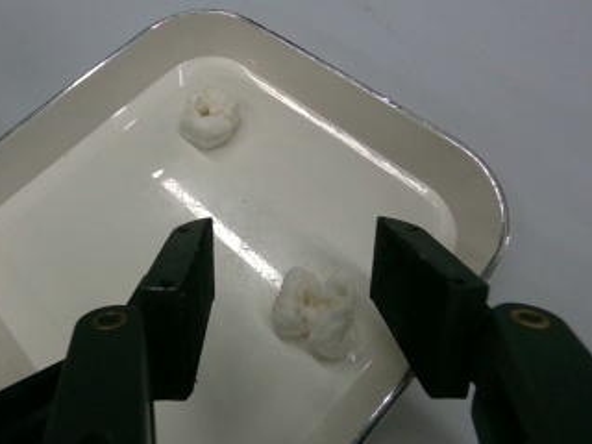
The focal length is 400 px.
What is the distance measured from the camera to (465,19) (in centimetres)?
17.7

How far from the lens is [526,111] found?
0.155m

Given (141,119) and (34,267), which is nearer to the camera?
(34,267)

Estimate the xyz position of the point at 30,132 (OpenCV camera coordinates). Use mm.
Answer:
(-97, -33, 138)

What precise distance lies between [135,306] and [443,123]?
13.0cm

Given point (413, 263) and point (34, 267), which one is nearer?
point (413, 263)

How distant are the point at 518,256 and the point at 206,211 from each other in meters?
0.102

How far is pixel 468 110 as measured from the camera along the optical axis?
156 mm

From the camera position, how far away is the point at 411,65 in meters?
0.166

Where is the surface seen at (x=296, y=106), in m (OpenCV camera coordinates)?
(0.000, -0.045, 0.156)

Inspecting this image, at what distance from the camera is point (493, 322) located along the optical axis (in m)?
0.068

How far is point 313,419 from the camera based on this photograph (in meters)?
0.109

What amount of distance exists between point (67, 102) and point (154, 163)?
0.040m

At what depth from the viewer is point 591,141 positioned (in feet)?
0.489

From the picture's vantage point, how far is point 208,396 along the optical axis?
112 mm

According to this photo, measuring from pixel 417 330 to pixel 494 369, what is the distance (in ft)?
0.057

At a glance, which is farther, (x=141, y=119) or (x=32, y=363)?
(x=141, y=119)

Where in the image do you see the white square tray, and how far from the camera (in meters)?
(36, 139), 0.140 meters

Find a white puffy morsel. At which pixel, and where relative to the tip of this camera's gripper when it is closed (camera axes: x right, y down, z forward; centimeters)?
(317, 311), offset (0.7, 1.8, -0.2)
